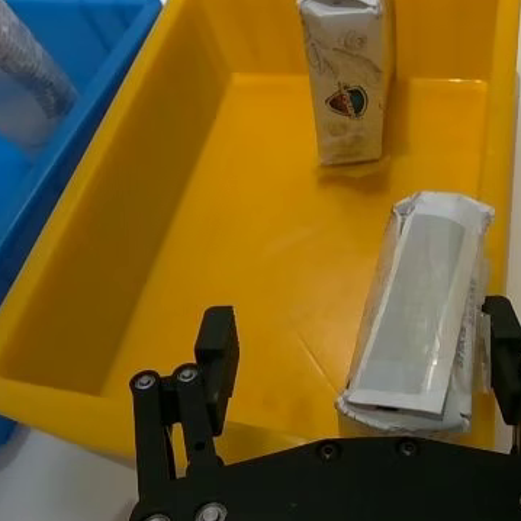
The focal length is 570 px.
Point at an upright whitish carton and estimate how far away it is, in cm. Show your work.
Position in the image: (344, 48)
Opposite edges: (304, 37), (391, 33)
Size in the image = sqrt((391 - 304)^2 + (37 - 33)^2) = 87 px
True size: about 3.8 cm
Depth = focal length * true size / size in the image = 570 * 3.8 / 87 = 24.9 cm
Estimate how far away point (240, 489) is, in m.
0.111
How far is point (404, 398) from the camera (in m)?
0.131
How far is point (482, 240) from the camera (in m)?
0.159
